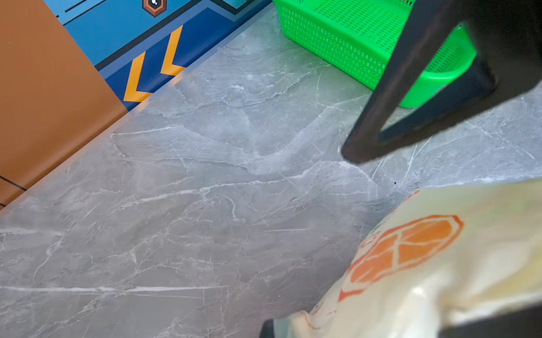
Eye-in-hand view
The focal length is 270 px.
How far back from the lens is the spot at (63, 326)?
The spot at (63, 326) sits about 33.8cm away.

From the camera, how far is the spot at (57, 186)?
That's 43.4cm.

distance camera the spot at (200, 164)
It's 43.1cm away.

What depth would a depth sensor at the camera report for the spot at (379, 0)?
The depth is 57.0cm.

